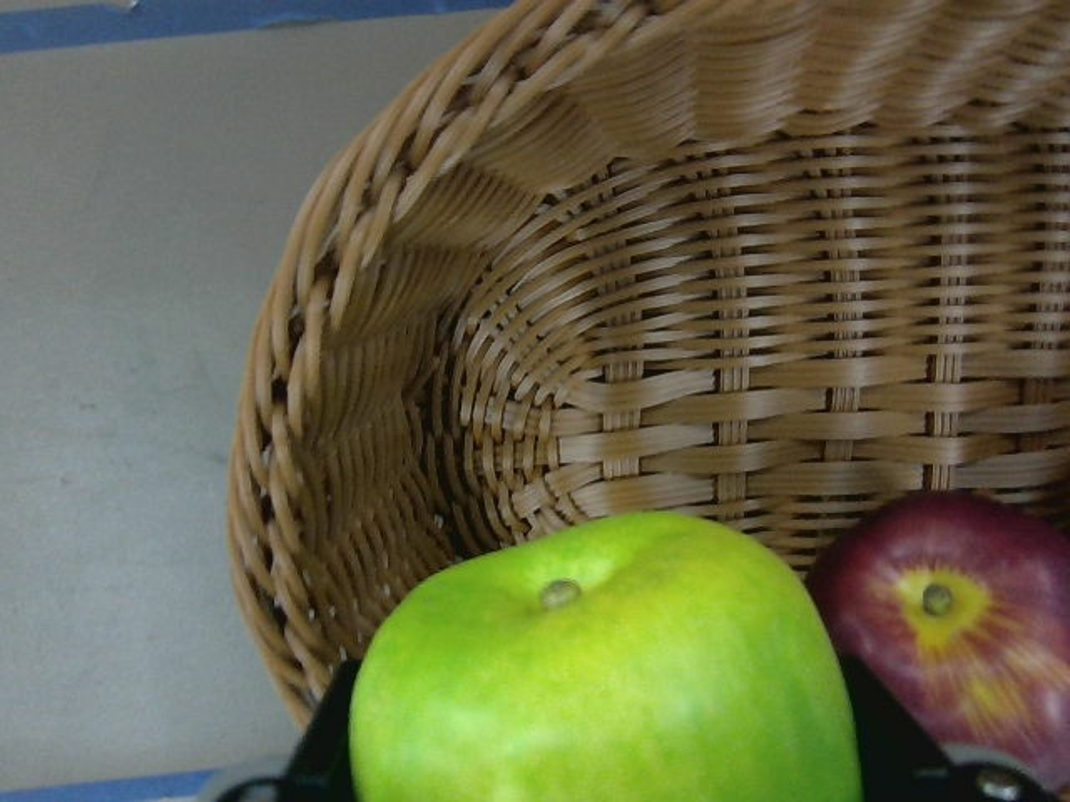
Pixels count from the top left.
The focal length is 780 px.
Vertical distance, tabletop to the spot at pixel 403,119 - 7 cm
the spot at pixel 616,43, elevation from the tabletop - 7 cm
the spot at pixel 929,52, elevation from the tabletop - 4 cm
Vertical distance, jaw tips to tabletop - 9 cm
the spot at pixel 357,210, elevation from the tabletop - 7 cm
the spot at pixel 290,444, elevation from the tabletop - 7 cm
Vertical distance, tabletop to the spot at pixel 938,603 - 6 cm
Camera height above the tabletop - 23 cm
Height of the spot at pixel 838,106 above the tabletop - 2 cm
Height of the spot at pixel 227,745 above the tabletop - 0 cm
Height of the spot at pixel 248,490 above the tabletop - 7 cm
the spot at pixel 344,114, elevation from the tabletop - 0 cm
